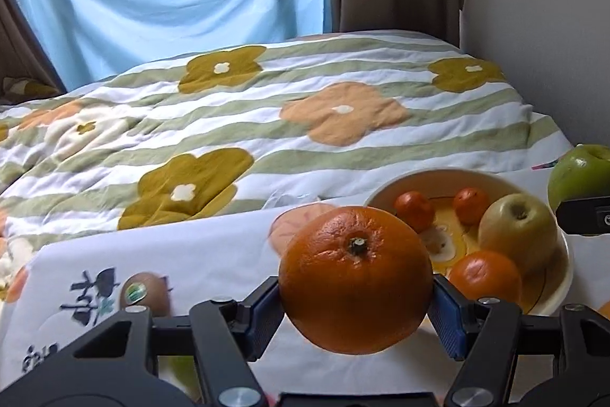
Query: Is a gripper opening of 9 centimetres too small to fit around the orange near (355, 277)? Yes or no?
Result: no
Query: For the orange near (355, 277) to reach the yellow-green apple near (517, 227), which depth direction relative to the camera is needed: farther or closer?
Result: farther
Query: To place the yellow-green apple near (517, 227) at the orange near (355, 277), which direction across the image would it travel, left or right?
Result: left
